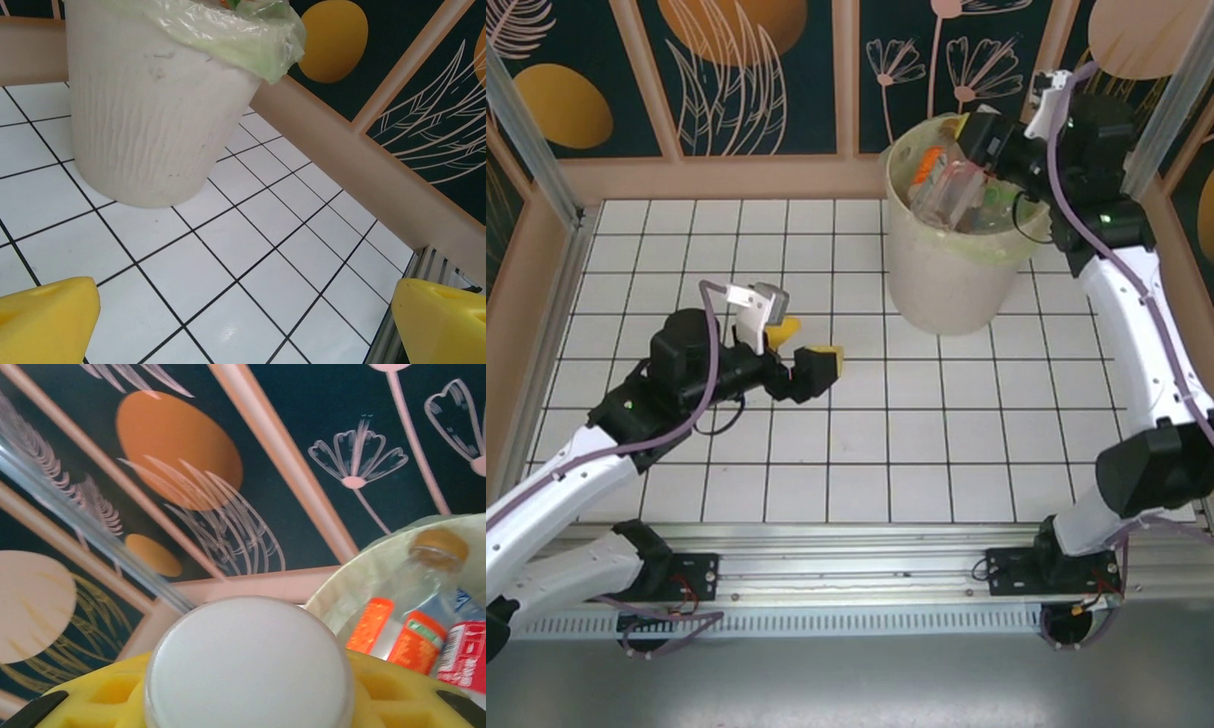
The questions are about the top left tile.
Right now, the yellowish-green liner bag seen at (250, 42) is 25.4 cm from the gripper tips.
